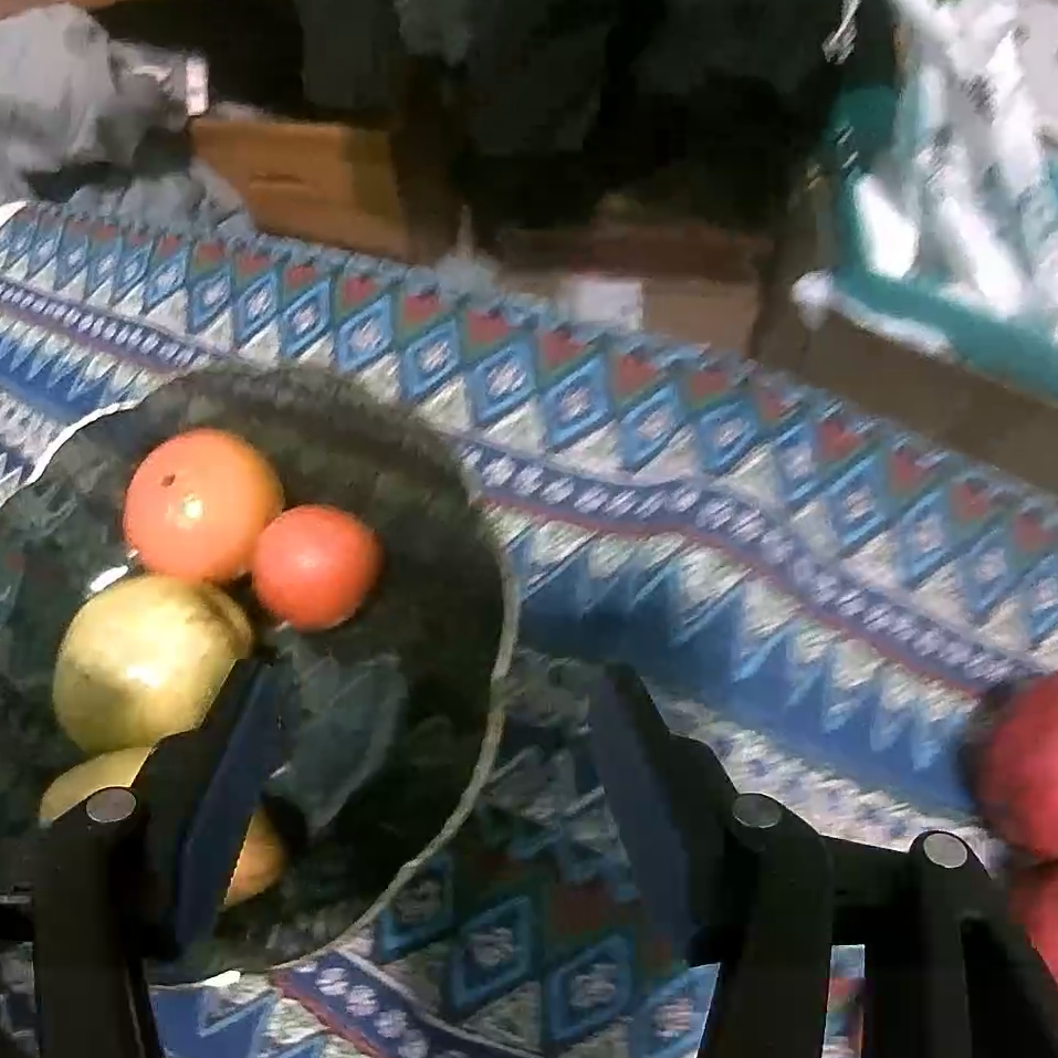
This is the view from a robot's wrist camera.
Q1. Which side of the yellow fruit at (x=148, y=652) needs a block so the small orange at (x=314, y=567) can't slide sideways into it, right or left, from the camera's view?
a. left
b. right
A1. b

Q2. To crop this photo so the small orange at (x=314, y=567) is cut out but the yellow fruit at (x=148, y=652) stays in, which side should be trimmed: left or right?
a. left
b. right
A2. b

